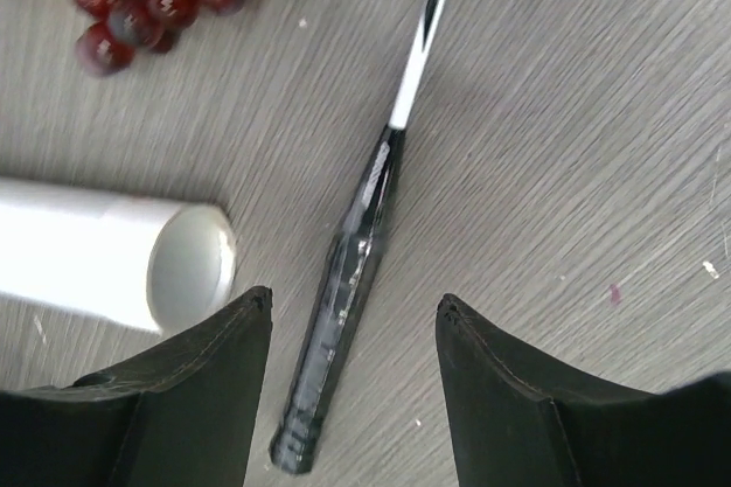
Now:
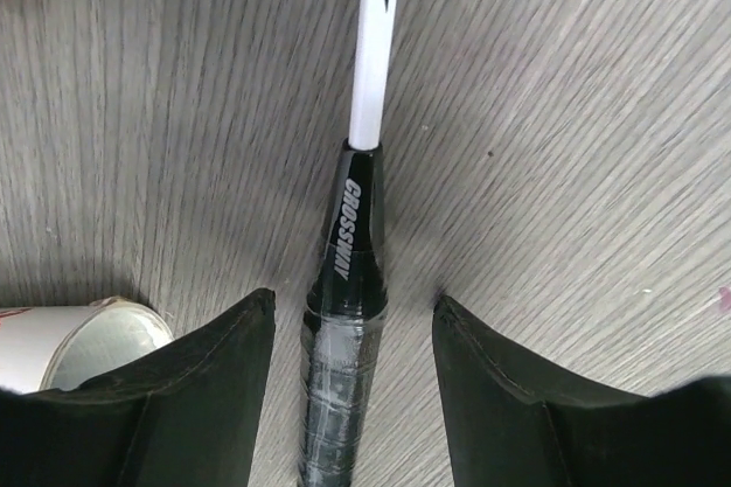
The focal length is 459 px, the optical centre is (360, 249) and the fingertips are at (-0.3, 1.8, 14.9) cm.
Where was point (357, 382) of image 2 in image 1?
[355, 296]
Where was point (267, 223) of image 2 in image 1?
[327, 179]
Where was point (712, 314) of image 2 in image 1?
[607, 307]
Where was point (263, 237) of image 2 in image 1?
[321, 189]
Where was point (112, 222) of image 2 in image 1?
[233, 159]
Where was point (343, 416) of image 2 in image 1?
[338, 329]
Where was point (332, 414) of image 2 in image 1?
[331, 325]
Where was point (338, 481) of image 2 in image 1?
[317, 401]
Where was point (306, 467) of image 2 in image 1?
[297, 382]
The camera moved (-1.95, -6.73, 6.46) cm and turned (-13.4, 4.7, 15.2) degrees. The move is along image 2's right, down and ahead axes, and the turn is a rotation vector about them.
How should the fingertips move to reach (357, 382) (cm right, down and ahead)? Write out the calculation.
In image 1: (355, 296)
Lens distortion: small
Corrected for the turn = (355, 296) rotated by (13.4, -4.7, -15.2) degrees = (316, 194)
Disparity in y = 194 - 382 = -188 px
Pixels from centre = 194 - 249 = -55 px
Depth = (focal length * move down - pixels from centre * move ahead) / disparity = (459 * (-6.73) - (-55) * 6.46) / (-188) = (-3089.07 - (-355.3)) / (-188) = -2733.77 / (-188) = 14.5 cm
Right of the camera = (x - centre x) * depth / focal length = (357 - 360) * 14.5 / 459 = -0.1 cm
Down from the camera = (y - centre y) * depth / focal length = (382 - 249) * 14.5 / 459 = 4.2 cm
From the fingertips = (right, down, depth) - fingertips = (-0.1, 4.2, 14.5) - (-0.3, 1.8, 14.9) = (0.2, 2.4, -0.4) cm
Between the fingers? maybe
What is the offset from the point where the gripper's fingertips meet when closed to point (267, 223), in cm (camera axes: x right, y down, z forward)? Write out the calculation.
In image 1: (327, 179)
Lens distortion: small
Corrected for the turn = (327, 179) rotated by (13.4, -4.7, -15.2) degrees = (252, 80)
Disparity in y = 80 - 223 = -143 px
Pixels from centre = 80 - 249 = -169 px
Depth = (focal length * move down - pixels from centre * move ahead) / disparity = (459 * (-6.73) - (-169) * 6.46) / (-143) = (-3089.07 - (-1091.74)) / (-143) = -1997.33 / (-143) = 14.0 cm
Right of the camera = (x - centre x) * depth / focal length = (267 - 360) * 14.0 / 459 = -2.8 cm
Down from the camera = (y - centre y) * depth / focal length = (223 - 249) * 14.0 / 459 = -0.8 cm
From the fingertips = (right, down, depth) - fingertips = (-2.8, -0.8, 14.0) - (-0.3, 1.8, 14.9) = (-2.5, -2.6, -0.9) cm
Between the fingers? no
